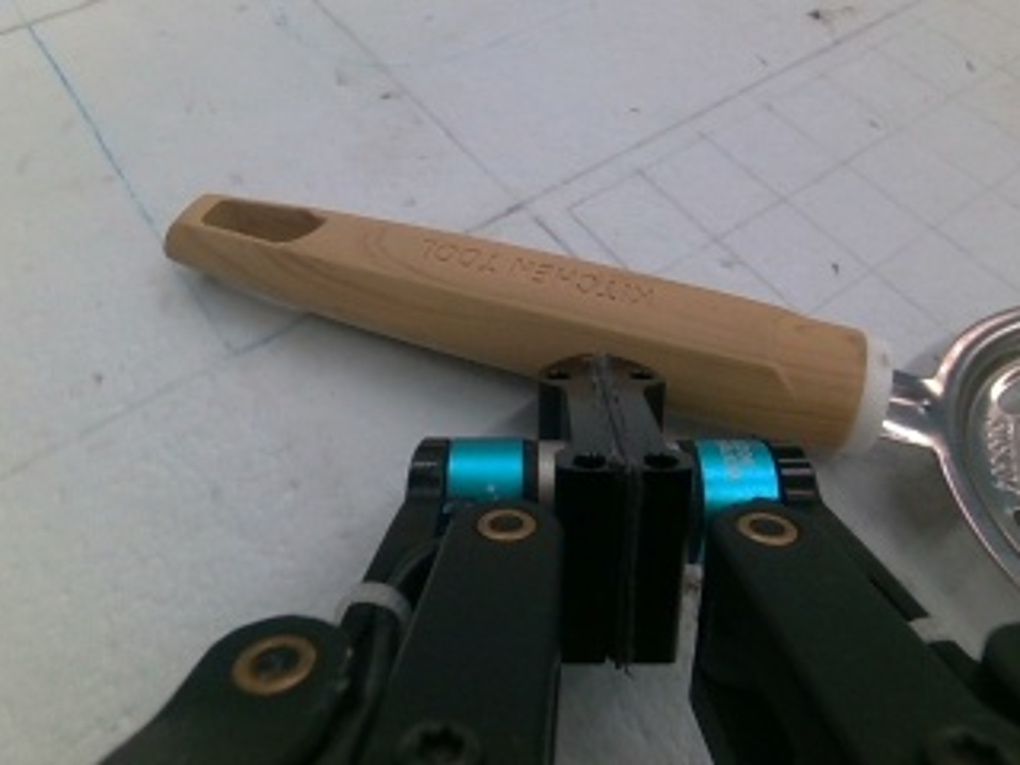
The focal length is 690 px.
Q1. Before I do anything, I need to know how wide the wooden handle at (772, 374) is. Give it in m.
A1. 0.018 metres.

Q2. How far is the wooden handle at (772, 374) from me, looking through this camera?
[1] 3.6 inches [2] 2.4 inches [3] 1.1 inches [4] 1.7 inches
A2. [1]

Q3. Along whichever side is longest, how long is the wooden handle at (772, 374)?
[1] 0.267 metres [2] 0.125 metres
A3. [2]

